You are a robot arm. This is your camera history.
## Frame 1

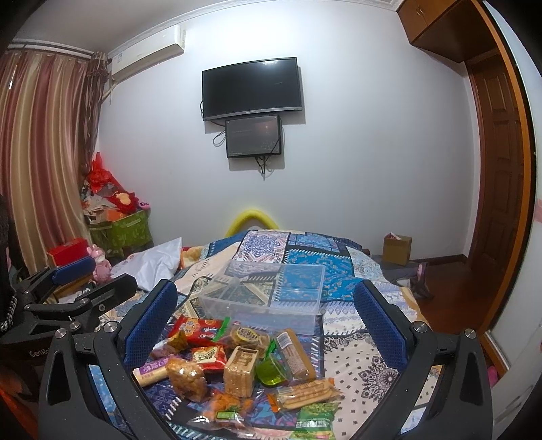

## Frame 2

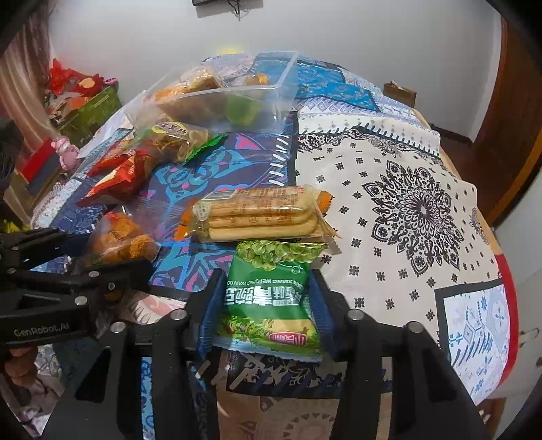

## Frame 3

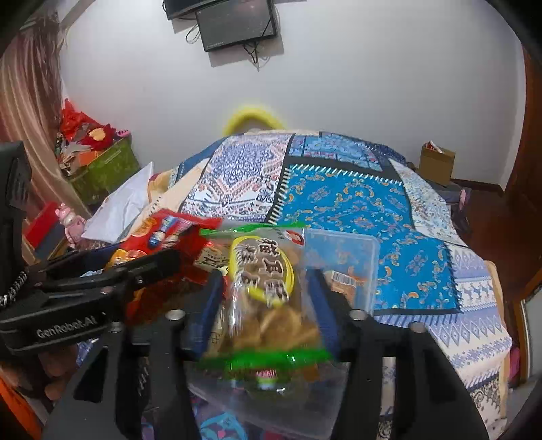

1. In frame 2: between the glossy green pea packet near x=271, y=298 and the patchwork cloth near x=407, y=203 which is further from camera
patchwork cloth
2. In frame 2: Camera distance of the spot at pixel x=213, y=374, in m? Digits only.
0.085
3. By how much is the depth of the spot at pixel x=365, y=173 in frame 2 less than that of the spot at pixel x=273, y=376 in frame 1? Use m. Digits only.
0.108
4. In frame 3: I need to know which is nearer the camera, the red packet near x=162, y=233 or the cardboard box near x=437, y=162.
red packet
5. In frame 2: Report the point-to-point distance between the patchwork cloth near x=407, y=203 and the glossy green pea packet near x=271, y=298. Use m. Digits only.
0.125
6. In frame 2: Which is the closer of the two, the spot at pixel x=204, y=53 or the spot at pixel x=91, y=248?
spot at pixel x=91, y=248
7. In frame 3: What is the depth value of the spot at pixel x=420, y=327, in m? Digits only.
0.060
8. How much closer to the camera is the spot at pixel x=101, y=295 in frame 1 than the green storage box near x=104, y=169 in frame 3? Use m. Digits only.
0.991
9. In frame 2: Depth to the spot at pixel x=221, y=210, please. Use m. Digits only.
0.126
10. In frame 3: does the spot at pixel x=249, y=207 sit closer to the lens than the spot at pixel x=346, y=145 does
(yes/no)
Yes
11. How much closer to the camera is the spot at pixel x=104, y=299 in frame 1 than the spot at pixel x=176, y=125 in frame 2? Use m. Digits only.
0.111
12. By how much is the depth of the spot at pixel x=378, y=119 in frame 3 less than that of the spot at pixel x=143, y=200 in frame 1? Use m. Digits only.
0.737
